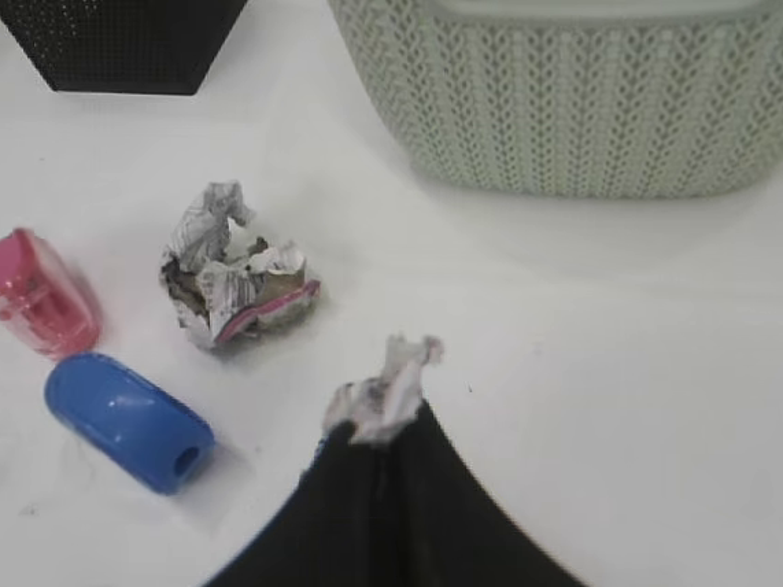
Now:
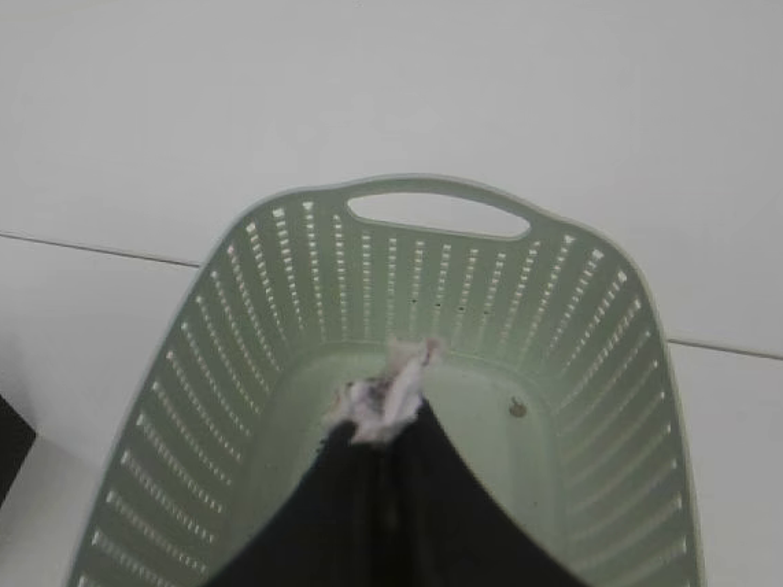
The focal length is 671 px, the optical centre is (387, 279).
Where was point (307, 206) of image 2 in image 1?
out of view
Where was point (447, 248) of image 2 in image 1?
out of view
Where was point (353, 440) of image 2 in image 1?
on the gripper
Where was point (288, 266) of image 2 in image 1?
out of view
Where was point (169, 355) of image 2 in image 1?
out of view
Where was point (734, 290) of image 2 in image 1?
out of view
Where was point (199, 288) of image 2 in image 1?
out of view
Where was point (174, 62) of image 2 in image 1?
out of view
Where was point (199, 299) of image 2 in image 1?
out of view
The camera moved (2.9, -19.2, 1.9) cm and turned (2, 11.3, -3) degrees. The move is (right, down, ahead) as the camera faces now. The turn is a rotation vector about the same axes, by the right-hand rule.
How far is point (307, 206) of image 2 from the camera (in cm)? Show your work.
Same point in image 1: out of view, so can't triangulate
Depth ≈ 25.1 cm
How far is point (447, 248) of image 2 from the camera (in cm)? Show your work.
Same point in image 1: out of view, so can't triangulate
Depth ≈ 26.7 cm
